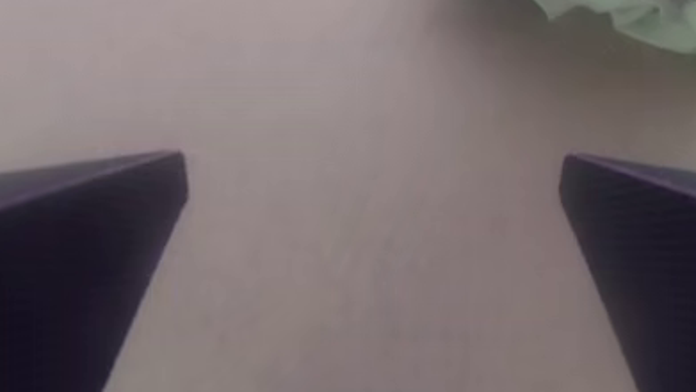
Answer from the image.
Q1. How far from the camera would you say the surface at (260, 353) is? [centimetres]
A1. Roughly 27.5 cm from the viewpoint.

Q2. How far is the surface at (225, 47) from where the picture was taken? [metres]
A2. The depth is 0.294 m.

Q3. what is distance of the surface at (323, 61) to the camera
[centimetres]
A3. The depth is 29.8 cm.

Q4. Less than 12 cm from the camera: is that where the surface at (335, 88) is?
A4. No.

